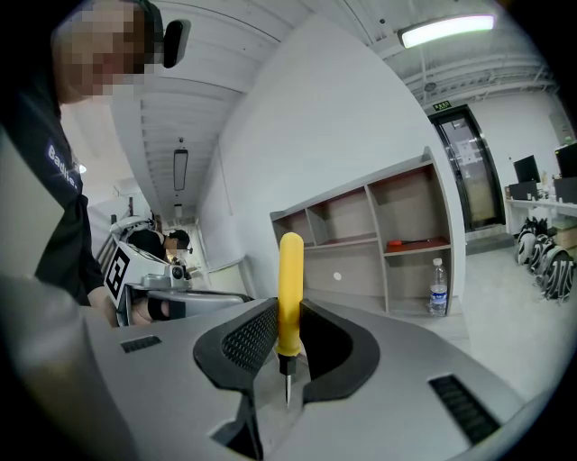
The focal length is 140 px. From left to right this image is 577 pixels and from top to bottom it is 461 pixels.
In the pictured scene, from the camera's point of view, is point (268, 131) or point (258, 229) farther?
point (258, 229)

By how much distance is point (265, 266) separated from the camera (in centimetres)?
132.4

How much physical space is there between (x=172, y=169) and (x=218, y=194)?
124.3 cm

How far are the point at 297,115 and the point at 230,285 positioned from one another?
139.9 centimetres

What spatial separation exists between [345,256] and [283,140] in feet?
2.817

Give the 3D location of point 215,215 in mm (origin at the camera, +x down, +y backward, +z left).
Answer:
(-313, -2258, 1307)

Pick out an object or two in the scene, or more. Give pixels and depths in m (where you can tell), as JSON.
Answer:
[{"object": "screwdriver", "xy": [290, 279], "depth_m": 0.102}, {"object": "bottle", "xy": [438, 289]}, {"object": "shelf", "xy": [380, 243], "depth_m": 0.449}]

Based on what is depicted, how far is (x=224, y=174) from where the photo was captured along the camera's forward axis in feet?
5.590

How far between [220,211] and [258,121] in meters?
1.474

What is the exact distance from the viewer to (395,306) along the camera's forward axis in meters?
0.469

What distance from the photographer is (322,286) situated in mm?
855

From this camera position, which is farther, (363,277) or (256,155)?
(256,155)

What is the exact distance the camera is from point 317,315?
0.078m

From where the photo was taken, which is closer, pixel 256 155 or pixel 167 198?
pixel 256 155

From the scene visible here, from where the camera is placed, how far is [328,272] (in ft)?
2.619

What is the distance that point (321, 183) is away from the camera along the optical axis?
72.1cm

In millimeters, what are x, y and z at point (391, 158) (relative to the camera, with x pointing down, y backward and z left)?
(-314, -446, -428)

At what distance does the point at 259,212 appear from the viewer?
1.225 meters
